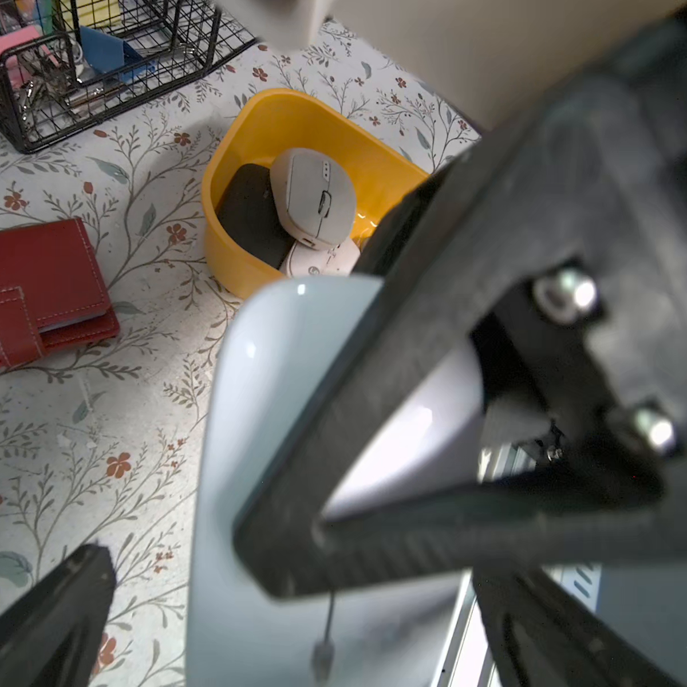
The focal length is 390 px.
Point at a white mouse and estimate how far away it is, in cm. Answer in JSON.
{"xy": [310, 182], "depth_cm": 27.8}
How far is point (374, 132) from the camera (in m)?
0.428
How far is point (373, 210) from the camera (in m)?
0.363
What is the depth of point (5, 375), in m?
0.225
